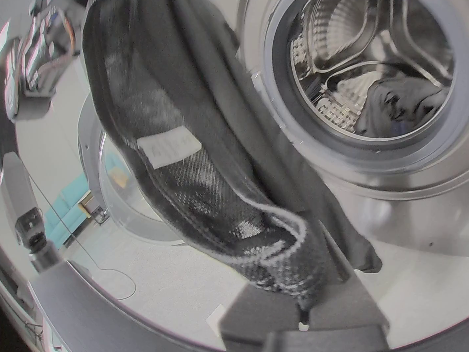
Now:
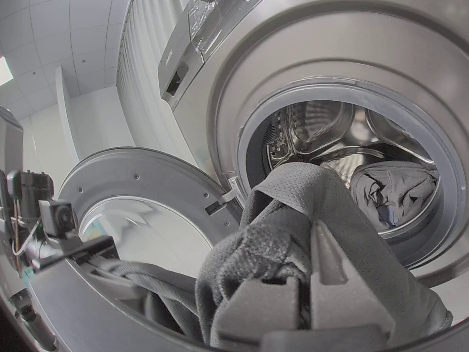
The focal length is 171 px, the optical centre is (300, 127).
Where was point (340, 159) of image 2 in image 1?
[358, 77]
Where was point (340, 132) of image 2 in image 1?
[359, 48]
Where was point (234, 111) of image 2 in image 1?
out of view
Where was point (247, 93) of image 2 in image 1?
out of view
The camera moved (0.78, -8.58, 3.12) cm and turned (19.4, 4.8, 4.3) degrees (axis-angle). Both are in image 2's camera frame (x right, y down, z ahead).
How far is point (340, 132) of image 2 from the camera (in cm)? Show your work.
Same point in image 1: (359, 48)
Lens distortion: too large to triangulate
Estimated depth ≈ 48.3 cm
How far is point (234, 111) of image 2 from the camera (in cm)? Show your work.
Same point in image 1: out of view, so can't triangulate
Estimated depth ≈ 24.3 cm
